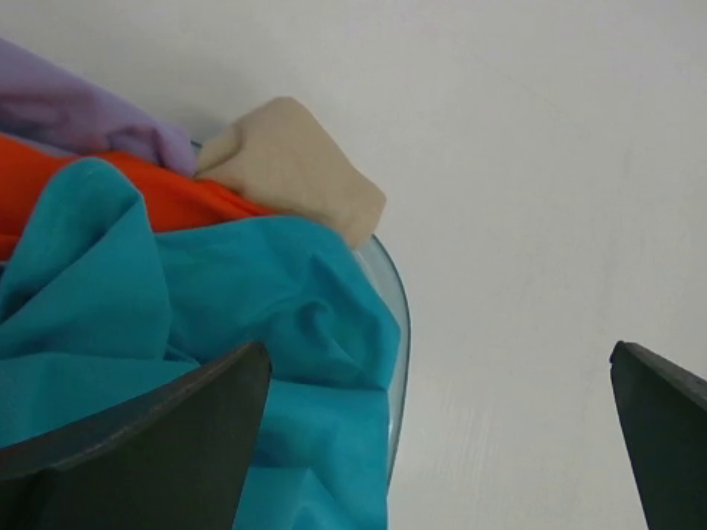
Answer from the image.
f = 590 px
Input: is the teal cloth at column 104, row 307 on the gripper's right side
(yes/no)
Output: No
